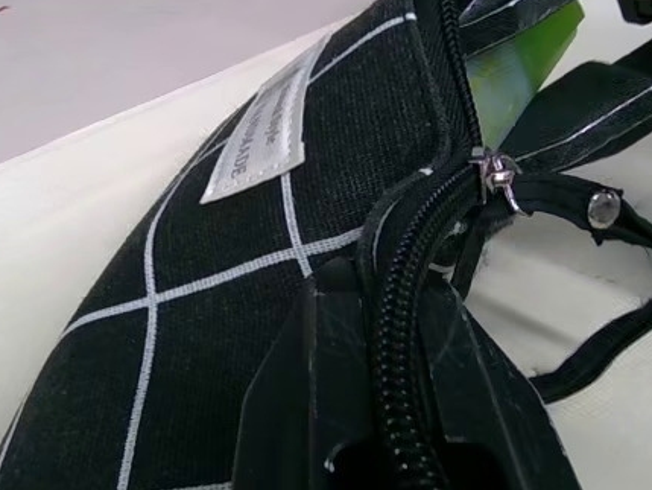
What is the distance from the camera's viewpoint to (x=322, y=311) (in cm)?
7.5

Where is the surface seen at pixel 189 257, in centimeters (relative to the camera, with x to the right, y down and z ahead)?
(-3.0, 0.3, 13.0)

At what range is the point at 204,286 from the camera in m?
0.125

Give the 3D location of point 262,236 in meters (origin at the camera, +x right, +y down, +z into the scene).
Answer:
(-0.013, -0.002, 0.121)

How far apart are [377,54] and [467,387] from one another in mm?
81

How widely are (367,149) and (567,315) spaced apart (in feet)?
0.324

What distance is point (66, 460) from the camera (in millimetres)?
117

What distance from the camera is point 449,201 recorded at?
8.9 centimetres

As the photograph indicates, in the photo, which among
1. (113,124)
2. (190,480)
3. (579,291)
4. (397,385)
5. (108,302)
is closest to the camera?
(397,385)

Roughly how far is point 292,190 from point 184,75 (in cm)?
24.9

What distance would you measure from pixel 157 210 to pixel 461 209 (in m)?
0.087

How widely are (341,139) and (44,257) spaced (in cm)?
15.2

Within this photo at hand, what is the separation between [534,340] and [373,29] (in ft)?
0.323

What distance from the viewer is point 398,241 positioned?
8.3 centimetres

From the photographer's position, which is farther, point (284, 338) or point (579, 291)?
point (579, 291)

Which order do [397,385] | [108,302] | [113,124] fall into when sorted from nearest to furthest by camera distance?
[397,385]
[108,302]
[113,124]

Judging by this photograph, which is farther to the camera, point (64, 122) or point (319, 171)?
point (64, 122)

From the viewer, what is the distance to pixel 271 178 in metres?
0.125

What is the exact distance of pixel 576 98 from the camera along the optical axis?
0.126m

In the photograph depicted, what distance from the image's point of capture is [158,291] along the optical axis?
0.131 m

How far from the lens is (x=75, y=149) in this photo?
0.284 meters

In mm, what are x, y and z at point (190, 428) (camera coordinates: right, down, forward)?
(-24, 33, 107)

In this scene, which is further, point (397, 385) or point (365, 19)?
point (365, 19)
